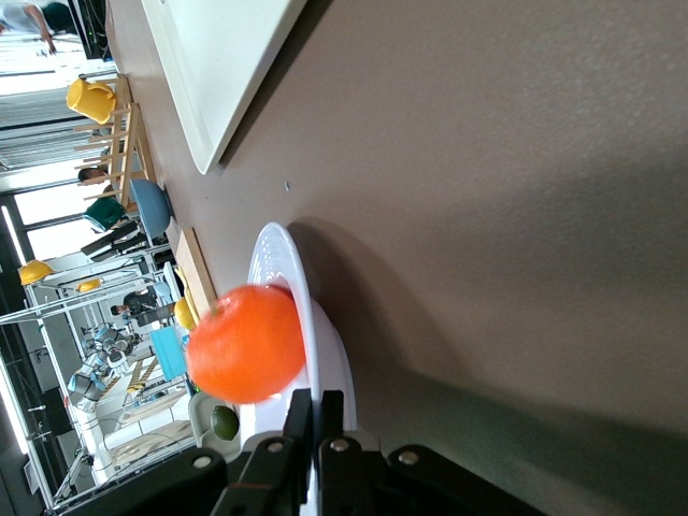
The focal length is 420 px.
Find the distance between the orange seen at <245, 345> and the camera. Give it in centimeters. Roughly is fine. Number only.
19

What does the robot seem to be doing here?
It seems to be handling a white dish with a piece of fruit in it.

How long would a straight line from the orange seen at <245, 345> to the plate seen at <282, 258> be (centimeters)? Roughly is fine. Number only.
5

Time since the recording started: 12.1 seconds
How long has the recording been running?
12.1 seconds

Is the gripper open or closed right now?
The gripper looks closed, or nearly so, on the rim of the white dish.

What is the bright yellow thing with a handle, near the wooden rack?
A pitcher or jug

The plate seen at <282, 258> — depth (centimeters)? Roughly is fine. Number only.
22

